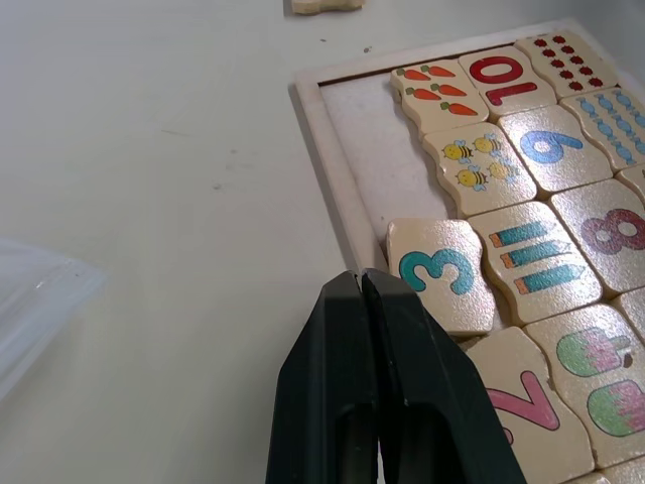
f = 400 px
**Question:** How far back is the surface at <368, 226> relative to the surface at <526, 379>, as seen by the camera? In millimetres, please.
**Answer:** 26 millimetres

**Question:** Estimate the distance between the camera and the surface at <638, 229>. In millimetres, please.
**Answer:** 121 millimetres

**Question:** Tell me the distance from the viewpoint to the surface at <337, 184>. In millimetres, please.
**Answer:** 137 millimetres

**Question:** What's the range from the camera to the surface at <409, 161>? In millimetres, please.
**Answer:** 140 millimetres

**Question:** Kindly provide the distance between the surface at <368, 226> and the surface at <337, 184>. In millimetres, please.
**Answer:** 20 millimetres

**Question:** Given the surface at <526, 183> and the surface at <207, 403>, return the one farther from the camera.
**Answer:** The surface at <526, 183>

**Question:** What is the true 3D distance from the surface at <207, 403> to the surface at <526, 379>? In millimetres, please.
**Answer:** 84 millimetres

